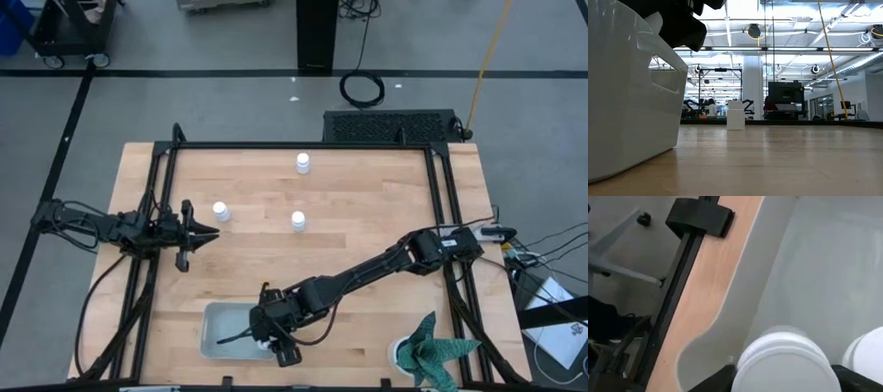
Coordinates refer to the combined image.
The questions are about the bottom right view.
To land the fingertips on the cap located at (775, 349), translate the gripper 0.00 m left, 0.02 m up and 0.02 m back.
